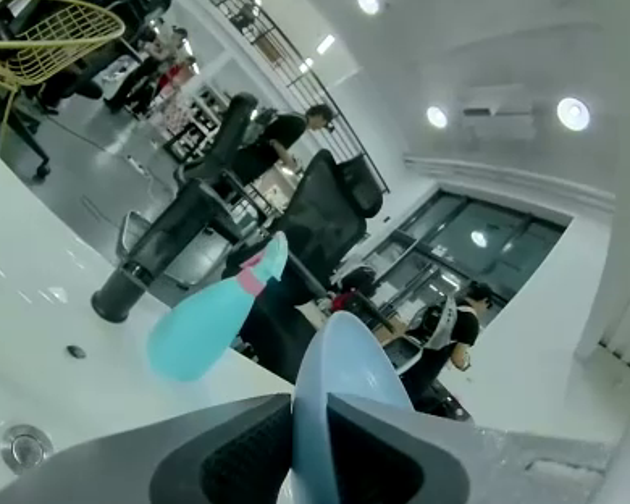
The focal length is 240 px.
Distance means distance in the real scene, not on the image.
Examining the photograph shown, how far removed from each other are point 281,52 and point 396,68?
2.606 meters

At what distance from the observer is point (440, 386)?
234.2cm

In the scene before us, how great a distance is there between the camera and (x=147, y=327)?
250mm

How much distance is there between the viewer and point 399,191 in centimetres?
630.6

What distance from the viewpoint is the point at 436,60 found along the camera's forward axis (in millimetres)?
4134

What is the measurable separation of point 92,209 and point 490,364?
4.150 m

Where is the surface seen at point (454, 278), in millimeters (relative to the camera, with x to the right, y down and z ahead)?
(2513, 447, 4073)

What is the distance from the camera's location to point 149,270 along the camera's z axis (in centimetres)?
21.0

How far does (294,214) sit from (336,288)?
4357 millimetres

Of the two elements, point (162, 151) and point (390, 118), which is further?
point (390, 118)

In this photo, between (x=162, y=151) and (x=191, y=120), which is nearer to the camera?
(x=162, y=151)

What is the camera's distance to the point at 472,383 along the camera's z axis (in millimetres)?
2553

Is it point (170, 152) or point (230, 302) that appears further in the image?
point (170, 152)

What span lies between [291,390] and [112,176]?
78.13 inches

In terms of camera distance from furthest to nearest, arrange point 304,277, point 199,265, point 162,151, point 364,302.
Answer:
point 162,151, point 199,265, point 364,302, point 304,277

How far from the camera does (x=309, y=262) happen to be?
1040 millimetres

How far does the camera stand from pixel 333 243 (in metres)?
1.112

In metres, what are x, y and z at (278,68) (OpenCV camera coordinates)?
(-0.769, -4.172, 4.854)

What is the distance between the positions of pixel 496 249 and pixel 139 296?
5123 millimetres

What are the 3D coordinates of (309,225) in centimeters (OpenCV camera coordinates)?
(-2.2, -10.7, 97.3)

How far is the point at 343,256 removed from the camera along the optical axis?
1.199m

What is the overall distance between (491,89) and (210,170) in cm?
520.4

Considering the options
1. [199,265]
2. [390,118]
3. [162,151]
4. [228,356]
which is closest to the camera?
[228,356]
